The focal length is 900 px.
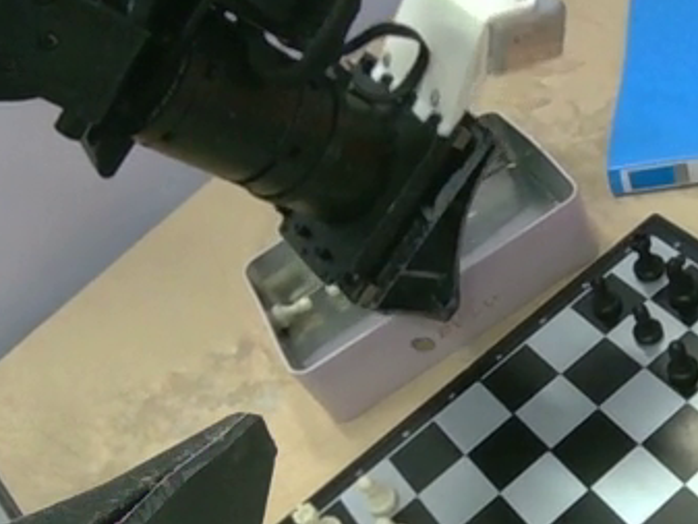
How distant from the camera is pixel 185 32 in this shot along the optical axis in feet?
1.071

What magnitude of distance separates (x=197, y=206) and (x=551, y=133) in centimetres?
28.6

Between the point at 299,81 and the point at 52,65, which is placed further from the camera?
the point at 299,81

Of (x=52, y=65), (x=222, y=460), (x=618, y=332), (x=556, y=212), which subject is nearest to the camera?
(x=222, y=460)

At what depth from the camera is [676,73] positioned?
0.574 meters

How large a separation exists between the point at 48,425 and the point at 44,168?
19.6 centimetres

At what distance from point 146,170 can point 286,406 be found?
29.1 cm

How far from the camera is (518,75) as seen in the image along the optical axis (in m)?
0.669

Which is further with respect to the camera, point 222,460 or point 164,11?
point 164,11

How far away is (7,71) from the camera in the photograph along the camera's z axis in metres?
0.312

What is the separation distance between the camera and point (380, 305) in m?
0.432

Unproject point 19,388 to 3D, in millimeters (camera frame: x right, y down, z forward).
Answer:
(-226, 91, 687)

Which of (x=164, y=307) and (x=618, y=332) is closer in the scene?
(x=618, y=332)

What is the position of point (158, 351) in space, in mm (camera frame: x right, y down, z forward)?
(-124, 61, 643)

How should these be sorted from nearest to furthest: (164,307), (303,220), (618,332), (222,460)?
(222,460), (303,220), (618,332), (164,307)

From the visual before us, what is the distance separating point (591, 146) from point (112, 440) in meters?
0.361

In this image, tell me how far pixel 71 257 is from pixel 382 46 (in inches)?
16.53

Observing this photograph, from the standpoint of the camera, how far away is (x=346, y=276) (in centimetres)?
40.2

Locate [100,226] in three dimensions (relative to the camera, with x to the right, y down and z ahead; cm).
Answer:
(-18.8, -2.5, 76.2)

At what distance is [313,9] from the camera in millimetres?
328

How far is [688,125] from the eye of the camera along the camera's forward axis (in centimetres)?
53.1

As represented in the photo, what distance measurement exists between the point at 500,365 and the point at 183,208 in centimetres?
35.2

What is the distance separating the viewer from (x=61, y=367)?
0.681 m
